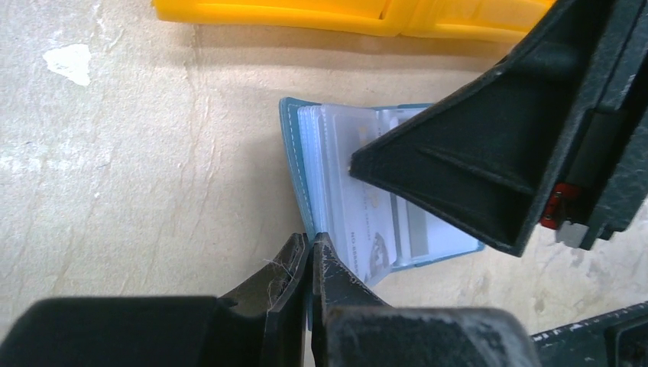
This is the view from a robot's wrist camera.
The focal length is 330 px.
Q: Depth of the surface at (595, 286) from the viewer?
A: ~309 mm.
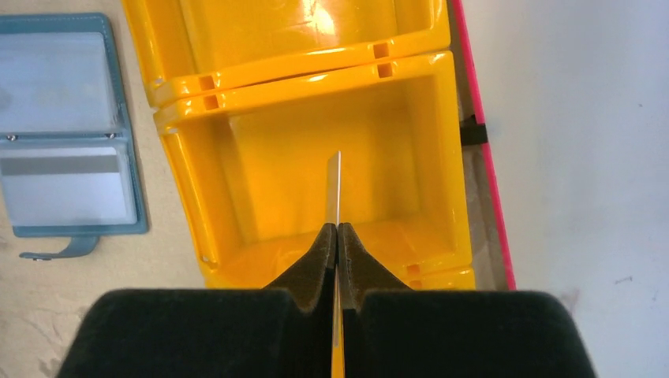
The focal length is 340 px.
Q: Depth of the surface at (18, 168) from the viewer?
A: ~249 mm.
